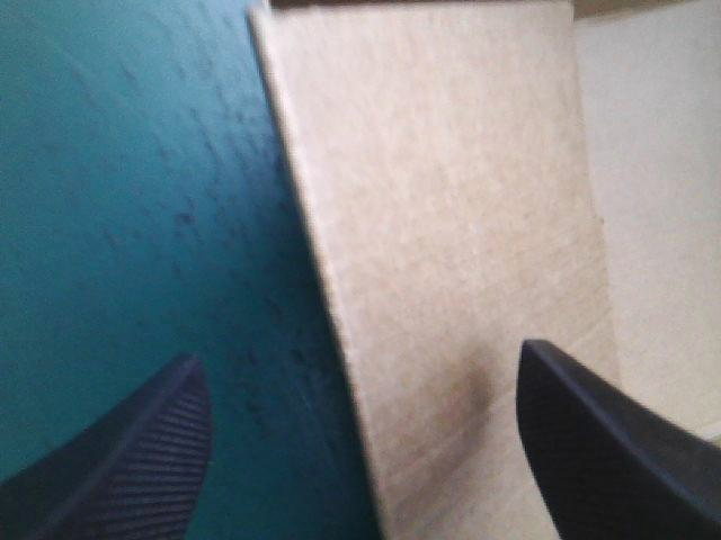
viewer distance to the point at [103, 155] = 20.0 cm
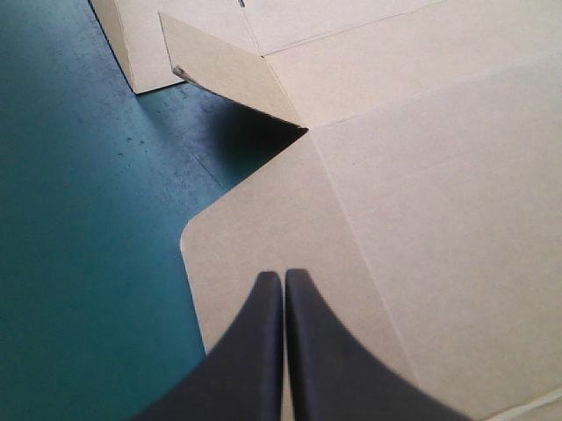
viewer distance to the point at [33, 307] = 25.1 cm
